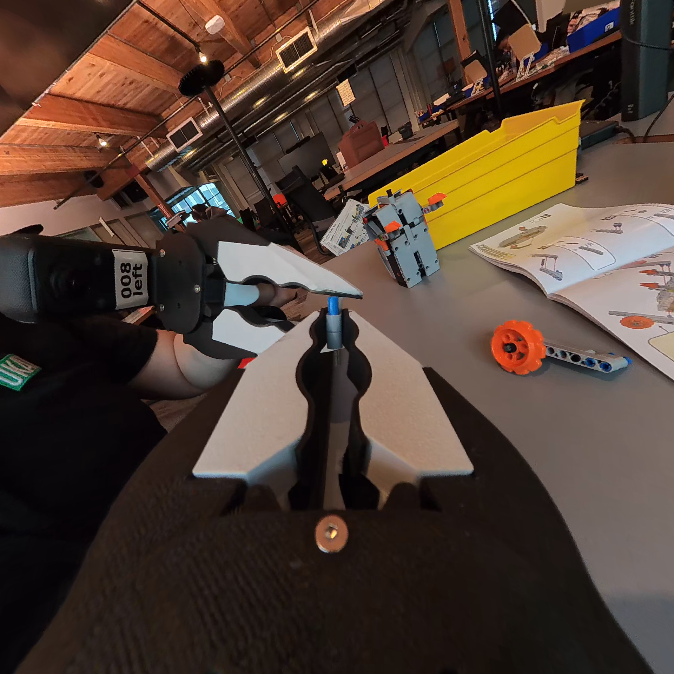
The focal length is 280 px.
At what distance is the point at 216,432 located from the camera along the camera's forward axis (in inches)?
2.88

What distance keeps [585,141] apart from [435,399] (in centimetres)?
67.9

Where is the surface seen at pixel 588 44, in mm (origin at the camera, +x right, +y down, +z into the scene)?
(1652, -1927, 1860)

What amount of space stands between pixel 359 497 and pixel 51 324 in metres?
0.360

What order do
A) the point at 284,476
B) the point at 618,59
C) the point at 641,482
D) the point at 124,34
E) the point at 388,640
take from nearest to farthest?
the point at 388,640, the point at 284,476, the point at 641,482, the point at 618,59, the point at 124,34

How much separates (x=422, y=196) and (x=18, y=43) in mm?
3648

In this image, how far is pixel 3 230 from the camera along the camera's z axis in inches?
173.81

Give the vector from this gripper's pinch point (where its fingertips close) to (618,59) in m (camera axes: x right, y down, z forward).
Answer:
(1.889, -1.846, 1.741)

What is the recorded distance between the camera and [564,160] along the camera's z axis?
1.276ft

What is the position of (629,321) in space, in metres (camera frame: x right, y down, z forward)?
(0.202, -0.011, 0.196)

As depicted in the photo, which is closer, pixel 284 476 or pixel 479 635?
pixel 479 635

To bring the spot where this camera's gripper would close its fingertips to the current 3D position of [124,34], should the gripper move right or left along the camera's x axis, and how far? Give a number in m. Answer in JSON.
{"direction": "left", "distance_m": 2.750}

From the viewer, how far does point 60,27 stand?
207.7cm

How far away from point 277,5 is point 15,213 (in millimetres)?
5565

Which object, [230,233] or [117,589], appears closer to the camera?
[117,589]

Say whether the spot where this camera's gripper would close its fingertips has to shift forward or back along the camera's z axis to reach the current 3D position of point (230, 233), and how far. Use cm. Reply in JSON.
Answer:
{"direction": "forward", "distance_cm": 3.0}

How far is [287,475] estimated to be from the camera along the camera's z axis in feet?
0.232

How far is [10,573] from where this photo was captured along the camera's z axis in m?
0.181

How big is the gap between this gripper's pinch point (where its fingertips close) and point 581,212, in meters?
0.377

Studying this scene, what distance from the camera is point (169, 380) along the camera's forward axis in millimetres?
392

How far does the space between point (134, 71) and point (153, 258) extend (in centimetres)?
558.2

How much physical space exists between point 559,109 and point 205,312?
534mm

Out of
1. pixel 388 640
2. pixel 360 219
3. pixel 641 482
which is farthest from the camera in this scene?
pixel 360 219

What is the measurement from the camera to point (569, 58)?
6.338 feet

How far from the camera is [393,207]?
36.3 cm

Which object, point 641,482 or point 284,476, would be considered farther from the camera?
point 641,482

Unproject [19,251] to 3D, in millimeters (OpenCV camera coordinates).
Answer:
(-148, -40, 132)
